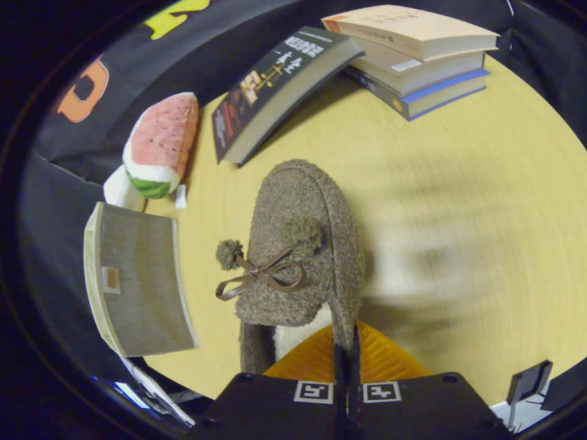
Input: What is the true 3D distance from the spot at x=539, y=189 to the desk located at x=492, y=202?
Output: 7.6 centimeters
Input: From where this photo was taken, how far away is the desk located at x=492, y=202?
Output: 16.0 centimeters
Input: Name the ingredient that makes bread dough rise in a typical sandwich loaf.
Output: Yeast
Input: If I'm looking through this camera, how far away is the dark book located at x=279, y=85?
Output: 23.7 centimeters
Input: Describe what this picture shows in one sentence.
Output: A gripper is over a light wooden table with a fuzzy brown slipper in the middle, surrounded by several books, a plush watermelon slice and a grey box-like object.
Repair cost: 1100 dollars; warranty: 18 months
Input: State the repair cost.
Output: 1100 dollars
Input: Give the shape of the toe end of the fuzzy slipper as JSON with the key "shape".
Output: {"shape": "rounded"}
